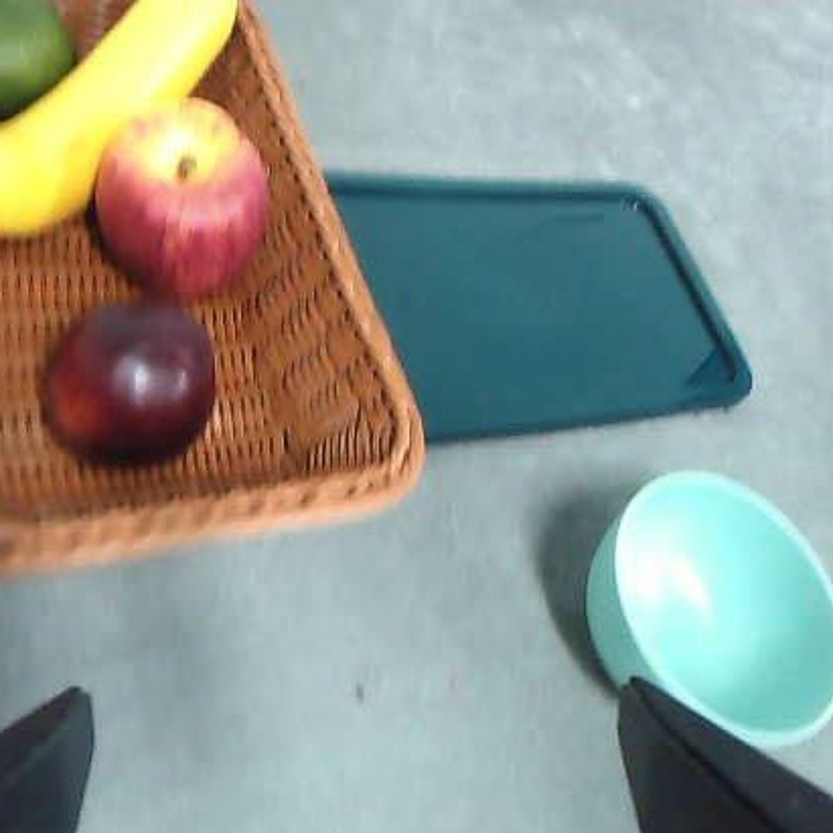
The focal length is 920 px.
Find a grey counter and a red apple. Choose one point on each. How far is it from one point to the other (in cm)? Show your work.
Grey counter: at (307, 771), depth: about 35.1 cm
Red apple: at (183, 197), depth: about 35.6 cm
Difference in the image plane: about 22.5 cm
Depth difference = 35.6 - 35.1 = 0.5 cm
Total distance = sqrt(difference in the image plane^2 + depth difference^2) = sqrt(22.5^2 + 0.5^2) = 22.5 cm
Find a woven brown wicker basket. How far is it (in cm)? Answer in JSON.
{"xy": [365, 459], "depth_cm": 36.4}
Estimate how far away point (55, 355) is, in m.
0.329
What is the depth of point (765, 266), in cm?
62.4
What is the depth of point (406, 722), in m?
0.376
